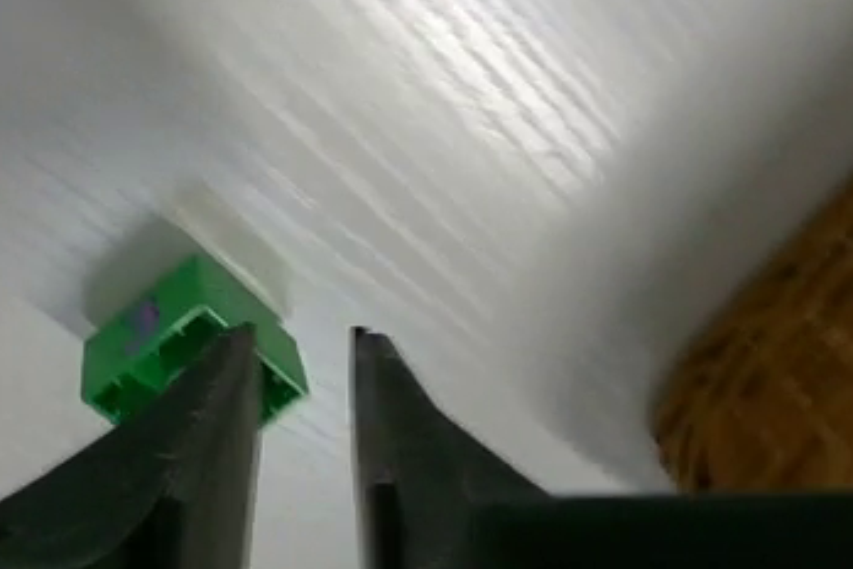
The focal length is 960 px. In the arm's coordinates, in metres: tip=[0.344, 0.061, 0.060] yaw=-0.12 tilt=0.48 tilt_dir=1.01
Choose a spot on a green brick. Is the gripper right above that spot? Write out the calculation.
Green brick: pixel (165, 332)
Spot straight below the gripper: (253, 212)
Offset right in the image ≈ -0.021 m
Offset up in the image ≈ -0.014 m
Image right, in the arm's axes = (cos(yaw), sin(yaw)) = (cos(-0.12), sin(-0.12)) = (0.993, -0.120)
Image up, in the arm's axes = (-sin(yaw), cos(yaw)) = (0.120, 0.993)
Move = offset right · image right + offset up · image up = -0.021 · (0.993, -0.120) + (-0.014) · (0.120, 0.993) = (-0.023, -0.011) m
Goal = tip + move = (0.344, 0.061) + (-0.023, -0.011) = (0.321, 0.050) m
Length of the move = √((-0.023)² + (-0.011)²) = 0.025 m
Lined up (within 0.02 m)? 0.025 ≥ 0.02, so no
